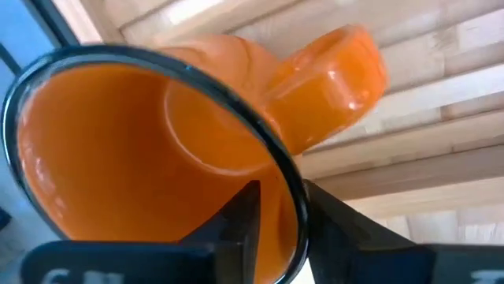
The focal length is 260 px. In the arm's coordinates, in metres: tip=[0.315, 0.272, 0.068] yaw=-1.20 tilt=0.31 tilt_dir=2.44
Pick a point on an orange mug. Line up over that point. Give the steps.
Orange mug: pixel (157, 150)
Where the gripper would land: (277, 189)
Gap right in the picture ≈ -0.062 m
Gap up in the picture ≈ 0.007 m
Picture right, in the arm's axes = (cos(yaw), sin(yaw)) = (cos(-1.20), sin(-1.20)) = (0.362, -0.932)
Picture up, in the arm's axes = (-sin(yaw), cos(yaw)) = (0.932, 0.362)
Move = gap right · picture right + gap up · picture up = -0.062 · (0.362, -0.932) + 0.007 · (0.932, 0.362) = (-0.016, 0.060) m
Goal = tip + move = (0.315, 0.272) + (-0.016, 0.060) = (0.299, 0.332) m
Length of the move = √((-0.016)² + 0.060²) = 0.062 m
Lined up already (within 0.02 m)? 0.062 ≥ 0.02, so no
